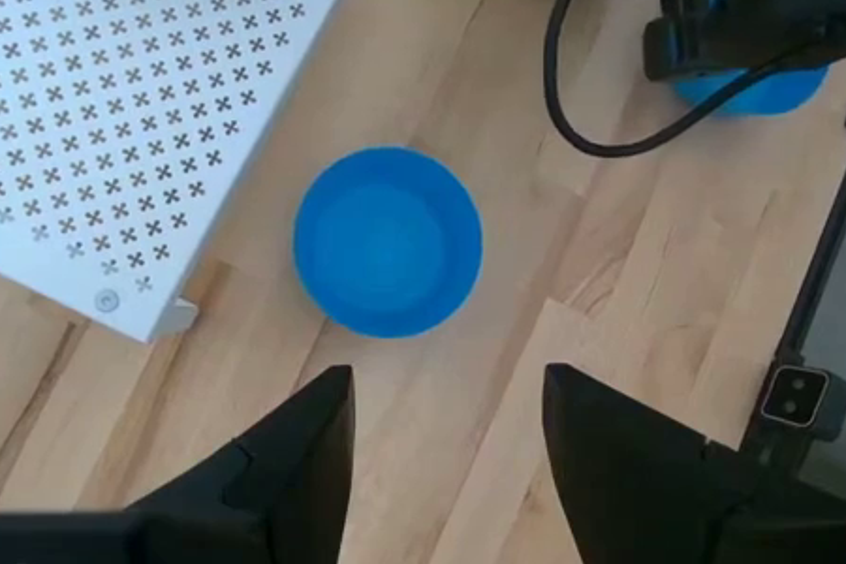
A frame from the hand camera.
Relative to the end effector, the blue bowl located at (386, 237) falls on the left.
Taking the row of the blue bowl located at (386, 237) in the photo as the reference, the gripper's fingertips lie below it.
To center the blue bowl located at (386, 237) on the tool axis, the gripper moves 1.9 cm to the left and 5.4 cm down.
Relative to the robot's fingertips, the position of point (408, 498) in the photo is lower.
